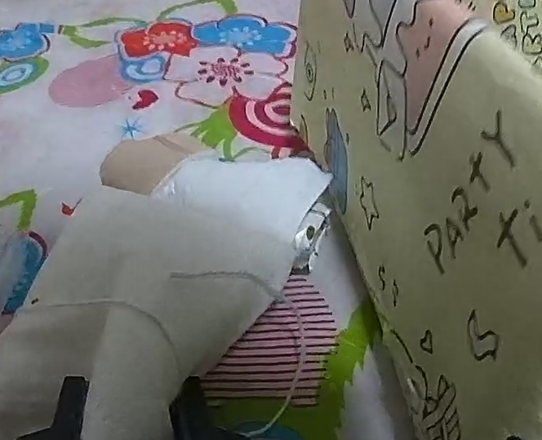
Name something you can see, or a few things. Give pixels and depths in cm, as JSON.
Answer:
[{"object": "folded white cloth", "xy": [152, 280], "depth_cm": 12.7}]

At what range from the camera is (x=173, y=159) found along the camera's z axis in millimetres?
184

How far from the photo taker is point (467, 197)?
3.35 inches

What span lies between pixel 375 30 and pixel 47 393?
0.12 m

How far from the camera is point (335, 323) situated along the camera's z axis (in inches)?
6.08

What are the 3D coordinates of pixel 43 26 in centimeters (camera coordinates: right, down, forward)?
(-17.1, -15.9, 35.0)

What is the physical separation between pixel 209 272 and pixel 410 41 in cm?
7.8

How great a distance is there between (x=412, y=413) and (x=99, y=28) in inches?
12.93

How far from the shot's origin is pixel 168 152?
0.618 feet

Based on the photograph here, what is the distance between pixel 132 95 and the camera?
0.844 feet

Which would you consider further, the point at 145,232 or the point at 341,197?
the point at 341,197

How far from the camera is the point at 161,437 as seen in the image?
0.10m

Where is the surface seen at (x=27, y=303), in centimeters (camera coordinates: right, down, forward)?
(-6.5, 2.2, 12.3)

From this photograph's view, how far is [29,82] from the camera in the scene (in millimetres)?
278

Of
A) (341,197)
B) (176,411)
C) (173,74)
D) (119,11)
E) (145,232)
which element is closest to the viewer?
(176,411)

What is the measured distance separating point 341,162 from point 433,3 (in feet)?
0.25

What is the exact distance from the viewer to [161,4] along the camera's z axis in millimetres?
364

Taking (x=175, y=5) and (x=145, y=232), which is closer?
(x=145, y=232)
